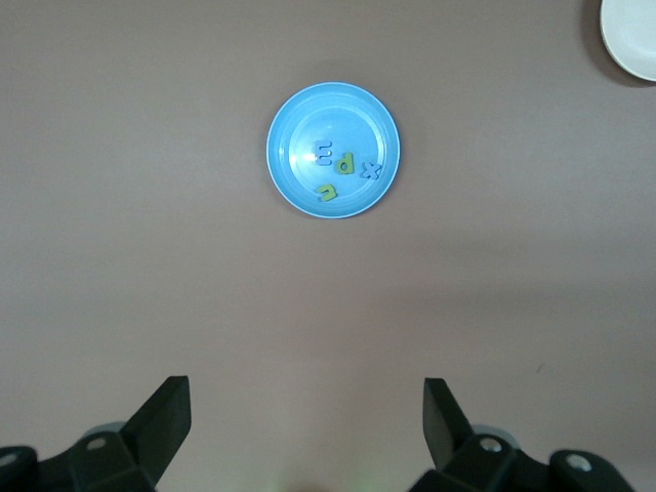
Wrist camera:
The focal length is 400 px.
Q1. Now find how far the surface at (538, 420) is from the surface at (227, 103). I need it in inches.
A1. around 28.7 in

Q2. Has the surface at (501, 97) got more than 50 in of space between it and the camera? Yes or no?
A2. no

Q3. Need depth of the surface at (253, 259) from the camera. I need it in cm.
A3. around 64.4 cm

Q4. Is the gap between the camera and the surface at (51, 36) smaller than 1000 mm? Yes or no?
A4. yes

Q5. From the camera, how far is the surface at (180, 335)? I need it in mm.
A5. around 668 mm

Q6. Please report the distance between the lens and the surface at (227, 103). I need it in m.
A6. around 0.610 m

